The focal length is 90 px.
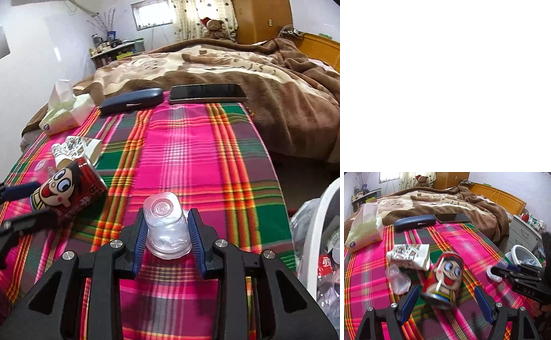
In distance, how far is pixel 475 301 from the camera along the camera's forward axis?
146 millimetres

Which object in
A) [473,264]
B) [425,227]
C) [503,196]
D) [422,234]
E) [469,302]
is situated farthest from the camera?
[503,196]

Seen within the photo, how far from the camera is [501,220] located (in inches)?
28.25

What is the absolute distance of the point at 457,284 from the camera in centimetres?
12.3

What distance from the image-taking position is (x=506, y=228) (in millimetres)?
781

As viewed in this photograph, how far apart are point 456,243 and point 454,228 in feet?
0.291

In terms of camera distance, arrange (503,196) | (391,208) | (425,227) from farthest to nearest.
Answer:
(503,196)
(391,208)
(425,227)

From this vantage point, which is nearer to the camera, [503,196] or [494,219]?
[494,219]

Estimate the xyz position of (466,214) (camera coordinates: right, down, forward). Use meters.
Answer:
(0.135, -0.310, 0.613)

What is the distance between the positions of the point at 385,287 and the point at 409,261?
0.077 metres

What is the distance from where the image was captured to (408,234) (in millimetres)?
254

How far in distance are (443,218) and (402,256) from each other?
252mm

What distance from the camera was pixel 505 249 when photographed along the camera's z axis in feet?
3.060

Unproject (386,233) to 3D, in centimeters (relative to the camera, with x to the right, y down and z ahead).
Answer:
(-20.9, -8.3, 25.0)

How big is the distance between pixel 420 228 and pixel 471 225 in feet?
0.677

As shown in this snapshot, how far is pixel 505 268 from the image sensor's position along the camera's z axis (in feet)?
0.502

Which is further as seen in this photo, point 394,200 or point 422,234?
point 394,200

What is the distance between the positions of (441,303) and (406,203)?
2.703 feet

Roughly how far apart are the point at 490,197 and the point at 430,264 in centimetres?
163.2

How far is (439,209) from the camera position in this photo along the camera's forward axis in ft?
1.712

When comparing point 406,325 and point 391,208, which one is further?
point 391,208

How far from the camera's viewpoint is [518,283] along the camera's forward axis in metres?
0.097

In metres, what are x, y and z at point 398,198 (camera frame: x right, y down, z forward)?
(-0.604, -0.734, 0.835)
